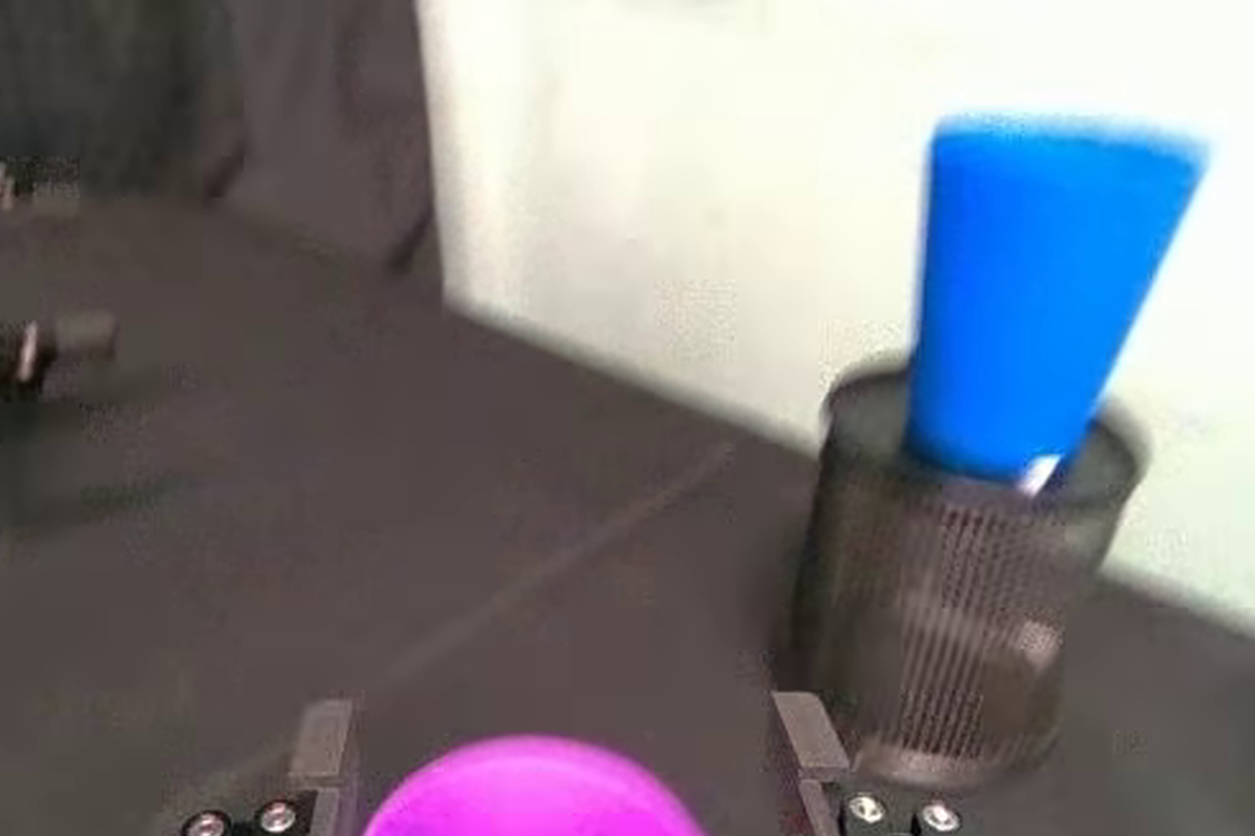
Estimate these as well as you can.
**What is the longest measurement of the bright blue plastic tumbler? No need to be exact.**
10 cm.

